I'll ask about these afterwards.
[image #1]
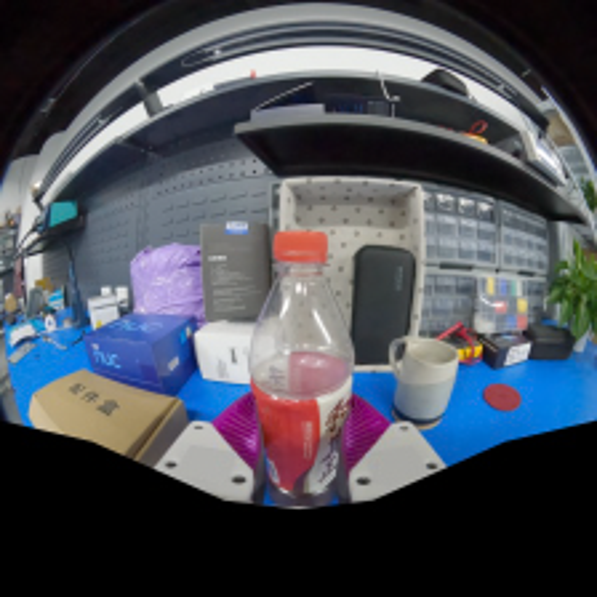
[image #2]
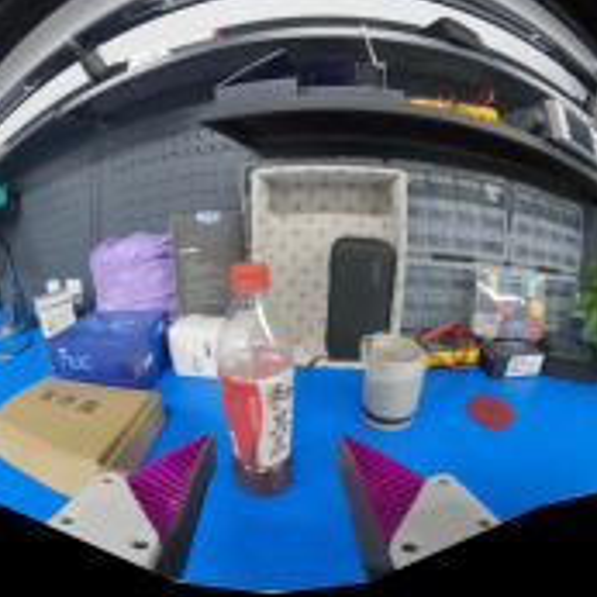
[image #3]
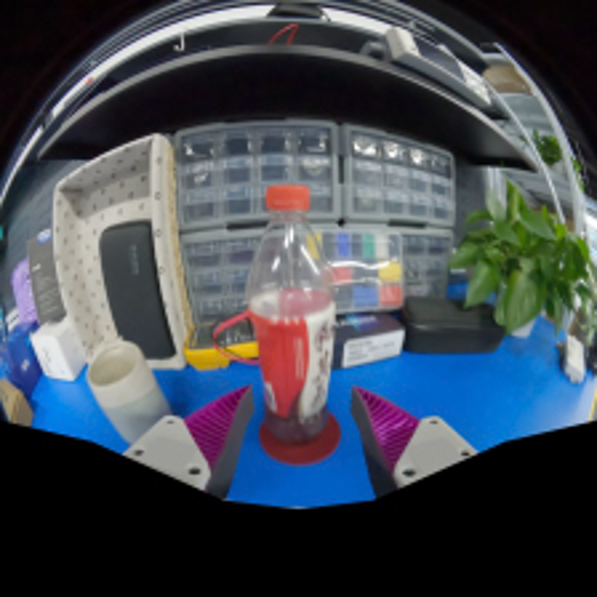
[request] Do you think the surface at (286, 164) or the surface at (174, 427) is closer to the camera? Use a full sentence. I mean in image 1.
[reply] Depth-wise, of the surface at (286, 164) and the surface at (174, 427), the nearer is the surface at (174, 427).
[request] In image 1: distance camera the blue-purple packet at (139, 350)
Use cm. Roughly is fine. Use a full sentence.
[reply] The camera depth at the blue-purple packet at (139, 350) is 28 centimeters.
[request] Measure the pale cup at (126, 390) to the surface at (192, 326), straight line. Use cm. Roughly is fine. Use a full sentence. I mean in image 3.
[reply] Measured in 3D, the distance from the pale cup at (126, 390) to the surface at (192, 326) is 23 centimeters.
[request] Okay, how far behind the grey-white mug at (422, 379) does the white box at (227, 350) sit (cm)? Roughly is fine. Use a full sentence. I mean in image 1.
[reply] How much farther the white box at (227, 350) is than the grey-white mug at (422, 379) from the camera: 14 centimeters.
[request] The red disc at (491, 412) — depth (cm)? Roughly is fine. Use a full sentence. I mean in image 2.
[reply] The camera sees the red disc at (491, 412) at a depth of 37 centimeters.
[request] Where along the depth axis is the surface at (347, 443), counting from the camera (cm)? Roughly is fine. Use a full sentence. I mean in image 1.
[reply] The picture puts the surface at (347, 443) at a depth of 8 centimeters.
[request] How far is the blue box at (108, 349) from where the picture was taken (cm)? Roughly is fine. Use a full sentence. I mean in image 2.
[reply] The blue box at (108, 349) appears at a camera distance of 39 centimeters.
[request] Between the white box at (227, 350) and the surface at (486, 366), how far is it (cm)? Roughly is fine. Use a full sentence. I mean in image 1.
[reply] Measured point to point, the surface at (486, 366) and the white box at (227, 350) are 53 centimeters apart.
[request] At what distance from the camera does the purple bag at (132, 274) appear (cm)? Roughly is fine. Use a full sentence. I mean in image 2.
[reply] The estimated depth of the purple bag at (132, 274) from the camera is 56 centimeters.
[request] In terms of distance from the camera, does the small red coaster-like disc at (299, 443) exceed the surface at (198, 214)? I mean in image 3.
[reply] no
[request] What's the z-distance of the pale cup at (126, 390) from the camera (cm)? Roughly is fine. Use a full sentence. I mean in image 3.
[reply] In camera coordinates, the pale cup at (126, 390) has a depth of 15 centimeters.
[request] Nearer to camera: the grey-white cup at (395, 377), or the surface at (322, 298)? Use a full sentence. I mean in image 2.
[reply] Looking at the grey-white cup at (395, 377) and the surface at (322, 298), what sits nearer the lens is the grey-white cup at (395, 377).
